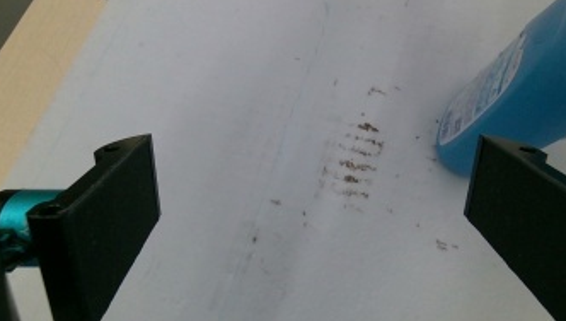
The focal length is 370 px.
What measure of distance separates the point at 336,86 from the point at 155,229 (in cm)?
18.4

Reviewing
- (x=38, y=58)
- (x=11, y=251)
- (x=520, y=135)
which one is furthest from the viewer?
(x=38, y=58)

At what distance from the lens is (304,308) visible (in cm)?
26.5

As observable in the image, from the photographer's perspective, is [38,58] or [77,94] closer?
[77,94]

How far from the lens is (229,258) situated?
10.82 inches

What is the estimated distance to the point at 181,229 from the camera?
28.2cm

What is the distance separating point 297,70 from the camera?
12.31 inches

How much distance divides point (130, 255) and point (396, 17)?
309 millimetres

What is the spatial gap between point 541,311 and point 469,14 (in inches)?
9.52

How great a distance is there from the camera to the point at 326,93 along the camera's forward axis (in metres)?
0.307

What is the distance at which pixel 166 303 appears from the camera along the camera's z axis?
26.9 cm

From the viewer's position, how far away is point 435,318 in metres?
0.260

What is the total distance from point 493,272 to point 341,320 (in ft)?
0.373

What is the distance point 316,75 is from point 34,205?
26.2 cm

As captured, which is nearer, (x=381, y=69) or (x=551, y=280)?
(x=551, y=280)

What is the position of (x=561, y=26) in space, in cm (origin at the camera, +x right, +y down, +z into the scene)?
(11.9, -5.7, 15.5)

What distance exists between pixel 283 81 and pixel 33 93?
0.233 meters

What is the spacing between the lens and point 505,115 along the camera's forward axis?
0.200 meters

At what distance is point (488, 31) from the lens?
1.041ft

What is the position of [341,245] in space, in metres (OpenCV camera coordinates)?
(0.043, 0.062, 0.275)

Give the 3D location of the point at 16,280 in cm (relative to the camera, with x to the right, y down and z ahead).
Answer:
(-19.9, 9.0, 27.6)

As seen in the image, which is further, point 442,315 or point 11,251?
point 442,315

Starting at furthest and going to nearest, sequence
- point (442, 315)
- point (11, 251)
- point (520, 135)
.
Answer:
1. point (442, 315)
2. point (520, 135)
3. point (11, 251)
